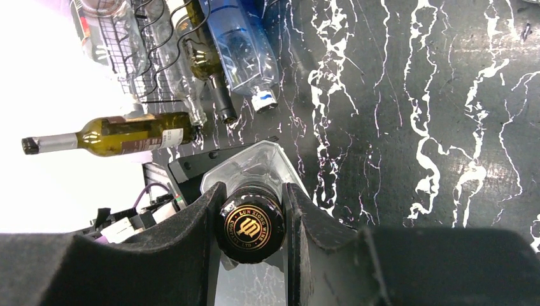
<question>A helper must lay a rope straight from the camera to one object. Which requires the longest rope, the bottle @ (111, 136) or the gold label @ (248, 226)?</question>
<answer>the bottle</answer>
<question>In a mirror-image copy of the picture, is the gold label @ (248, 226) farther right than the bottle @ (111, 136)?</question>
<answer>no</answer>
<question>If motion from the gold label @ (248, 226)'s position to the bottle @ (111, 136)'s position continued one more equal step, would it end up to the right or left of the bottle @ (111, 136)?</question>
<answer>left</answer>
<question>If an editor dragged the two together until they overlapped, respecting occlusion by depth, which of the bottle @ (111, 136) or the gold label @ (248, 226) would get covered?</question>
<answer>the bottle</answer>
